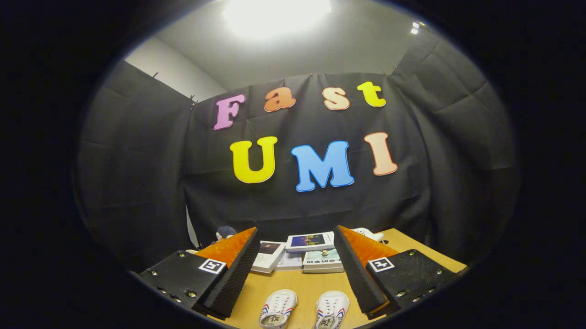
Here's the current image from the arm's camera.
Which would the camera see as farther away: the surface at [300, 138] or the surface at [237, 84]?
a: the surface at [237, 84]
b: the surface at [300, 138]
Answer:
a
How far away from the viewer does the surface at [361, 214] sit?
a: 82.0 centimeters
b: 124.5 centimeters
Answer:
a
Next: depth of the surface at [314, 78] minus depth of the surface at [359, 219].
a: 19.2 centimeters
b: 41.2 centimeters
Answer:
a
